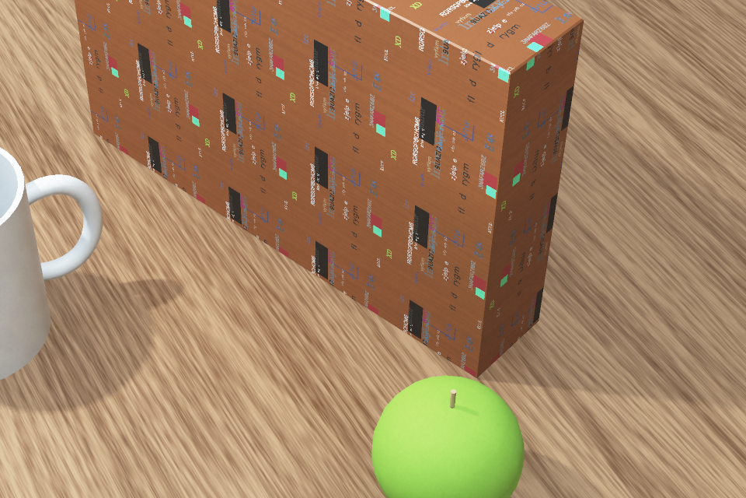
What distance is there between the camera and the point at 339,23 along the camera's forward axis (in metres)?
0.654

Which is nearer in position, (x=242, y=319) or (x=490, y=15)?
(x=490, y=15)

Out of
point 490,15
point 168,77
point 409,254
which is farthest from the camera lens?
point 168,77

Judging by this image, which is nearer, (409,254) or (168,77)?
(409,254)

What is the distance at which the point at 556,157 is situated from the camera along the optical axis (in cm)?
67.6

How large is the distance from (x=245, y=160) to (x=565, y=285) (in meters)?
0.188

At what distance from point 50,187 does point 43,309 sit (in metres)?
0.068

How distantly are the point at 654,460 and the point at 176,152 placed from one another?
1.043 feet

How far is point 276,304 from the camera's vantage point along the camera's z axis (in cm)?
76.7

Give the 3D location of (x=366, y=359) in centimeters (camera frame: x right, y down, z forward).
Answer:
(-0.3, 5.8, 74.0)

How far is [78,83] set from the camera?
0.903m

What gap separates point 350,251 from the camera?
0.748m

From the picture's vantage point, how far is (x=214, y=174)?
2.619 feet

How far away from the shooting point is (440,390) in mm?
643

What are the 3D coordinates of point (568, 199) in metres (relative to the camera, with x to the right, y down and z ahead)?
(0.115, -0.029, 0.834)

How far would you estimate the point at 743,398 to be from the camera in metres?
0.727

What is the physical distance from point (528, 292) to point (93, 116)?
29.6 centimetres

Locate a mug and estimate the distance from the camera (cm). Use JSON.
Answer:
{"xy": [24, 261], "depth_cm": 69.8}
